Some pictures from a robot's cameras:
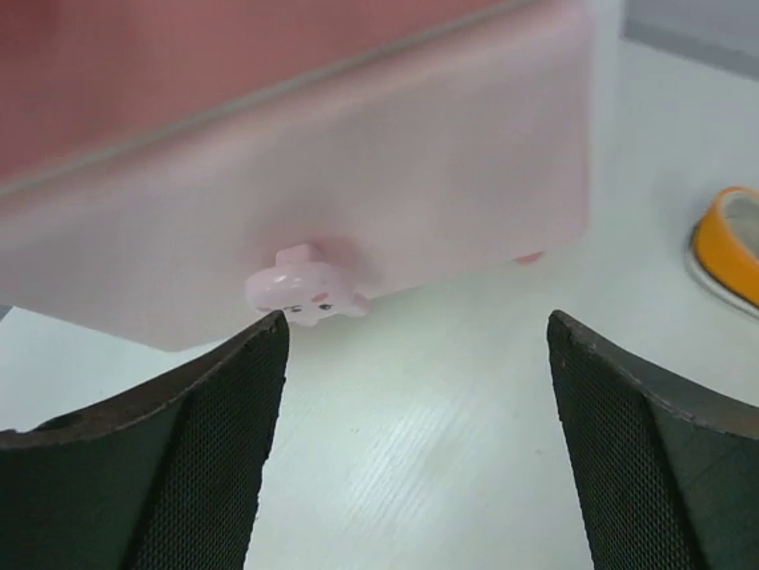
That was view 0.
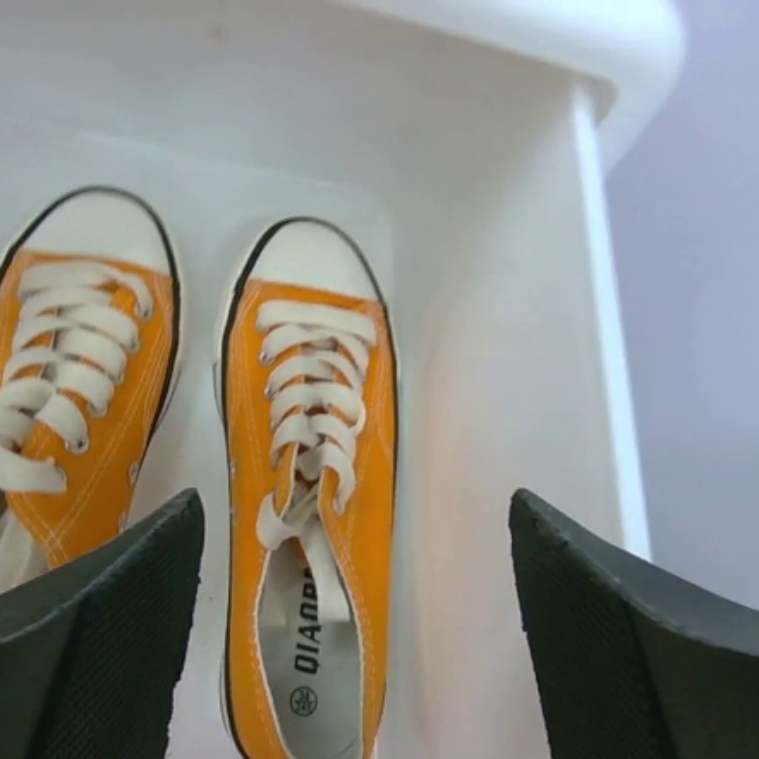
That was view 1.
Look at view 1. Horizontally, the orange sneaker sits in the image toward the left.
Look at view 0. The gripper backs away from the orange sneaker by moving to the left.
